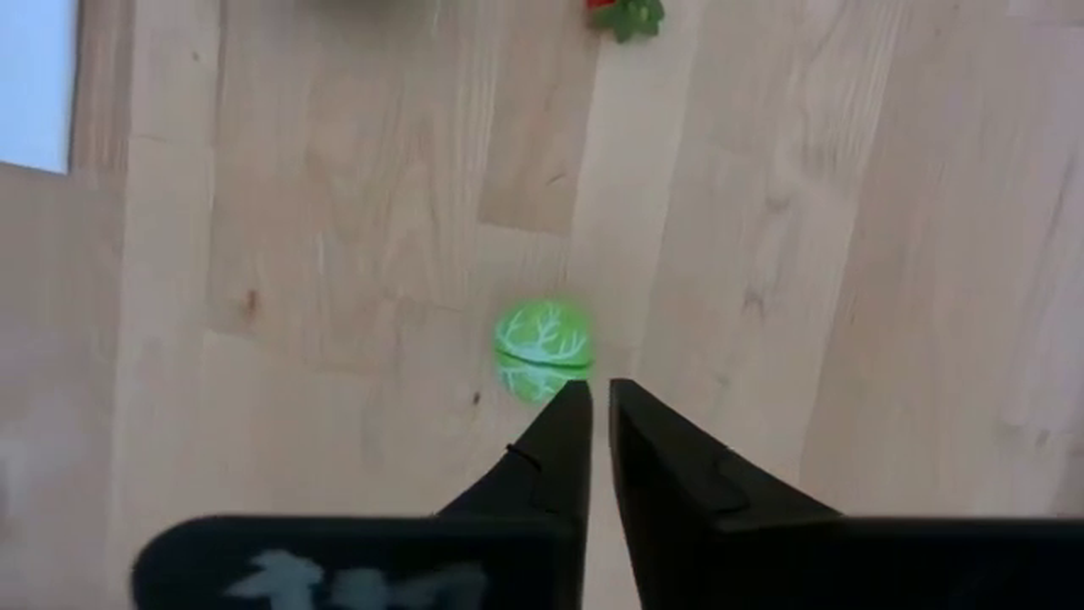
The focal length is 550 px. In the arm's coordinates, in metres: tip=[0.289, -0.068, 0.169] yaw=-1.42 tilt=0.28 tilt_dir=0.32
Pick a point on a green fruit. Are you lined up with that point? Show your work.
Green fruit: pixel (542, 344)
Where the gripper would land: (583, 321)
Gap right in the picture ≈ -0.019 m
Gap up in the picture ≈ -0.010 m
Picture right, in the arm's axes = (cos(yaw), sin(yaw)) = (cos(-1.42), sin(-1.42)) = (0.150, -0.989)
Picture up, in the arm's axes = (-sin(yaw), cos(yaw)) = (0.989, 0.150)
Move = gap right × picture right + gap up × picture up = -0.019 × (0.150, -0.989) + (-0.010) × (0.989, 0.150) = (-0.013, 0.017) m
Goal = tip + move = (0.289, -0.068) + (-0.013, 0.017) = (0.276, -0.051) m
Length of the move = √((-0.013)² + 0.017²) = 0.021 m
Lined up (within 0.02 m)? 0.021 ≥ 0.02, so no
